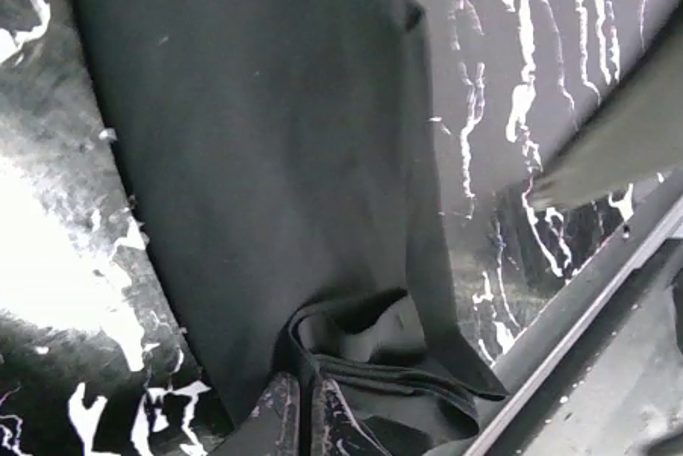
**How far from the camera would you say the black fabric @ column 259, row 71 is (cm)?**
14.0

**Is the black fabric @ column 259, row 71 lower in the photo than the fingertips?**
no

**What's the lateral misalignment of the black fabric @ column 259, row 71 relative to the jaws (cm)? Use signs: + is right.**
-1.2

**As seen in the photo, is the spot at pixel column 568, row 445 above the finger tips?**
no

